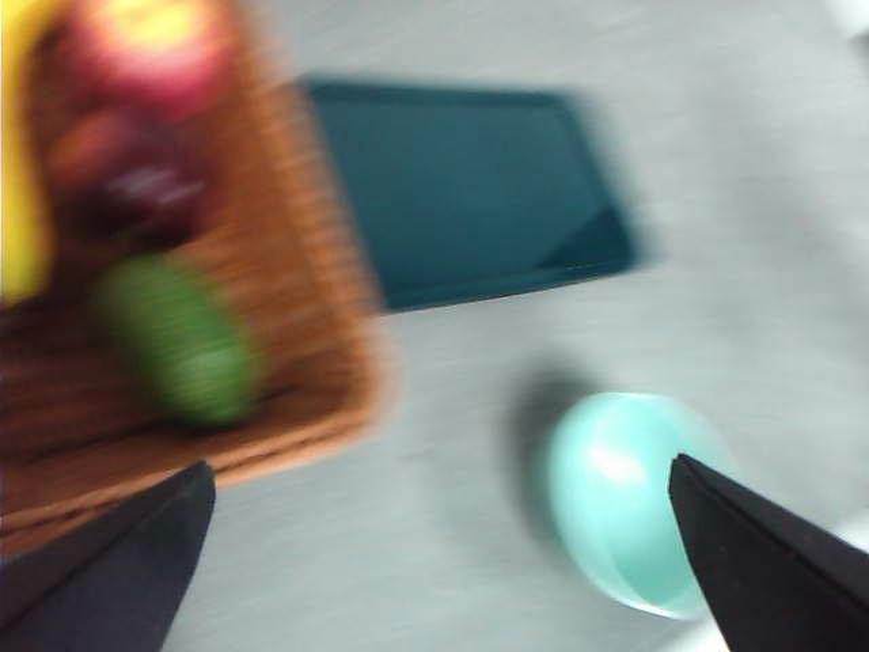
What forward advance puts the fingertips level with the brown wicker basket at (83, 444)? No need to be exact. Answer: approx. 133 mm
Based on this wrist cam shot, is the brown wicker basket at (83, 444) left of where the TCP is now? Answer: yep
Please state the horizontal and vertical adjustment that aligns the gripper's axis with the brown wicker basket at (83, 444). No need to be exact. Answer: left 160 mm and down 74 mm
